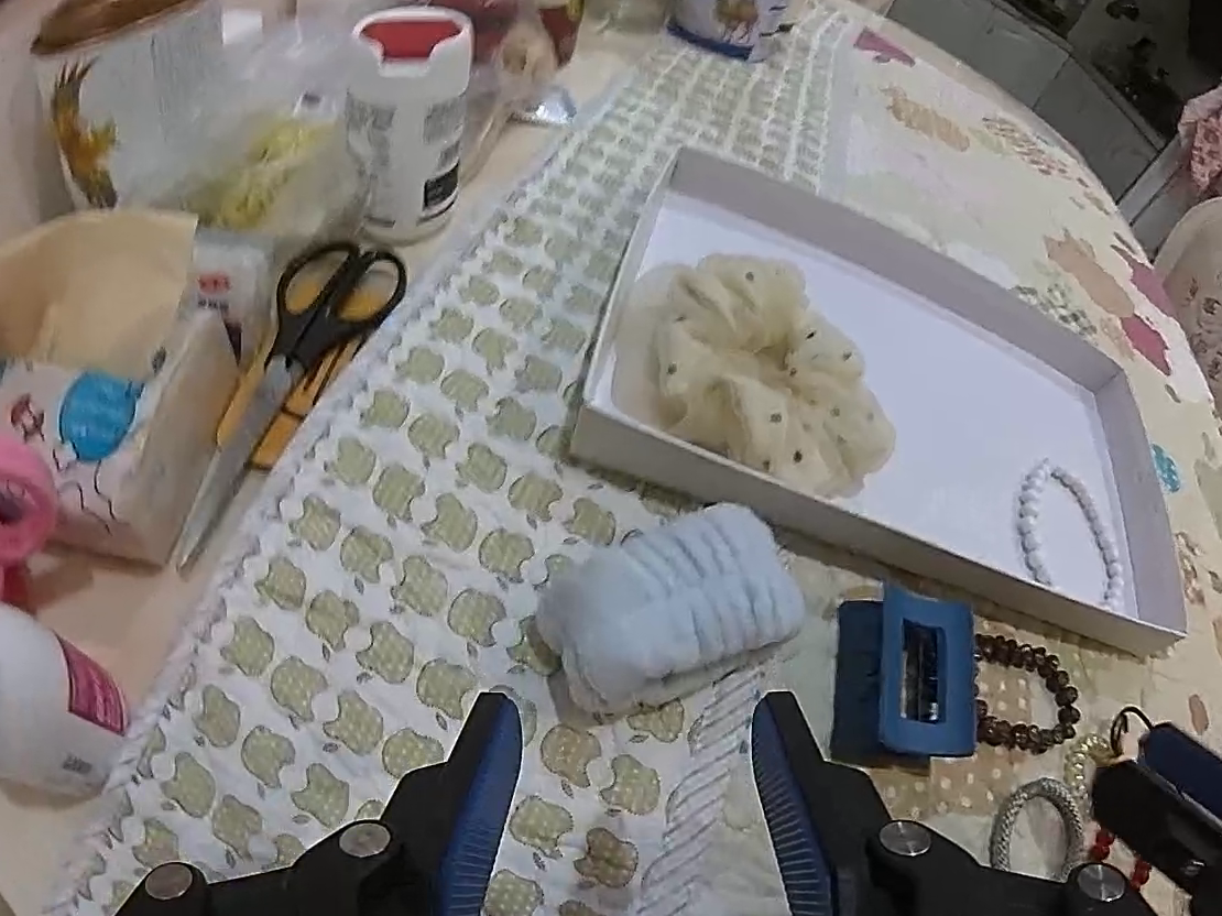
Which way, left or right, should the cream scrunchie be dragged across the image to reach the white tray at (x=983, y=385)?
right
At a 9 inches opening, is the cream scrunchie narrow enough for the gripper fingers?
yes
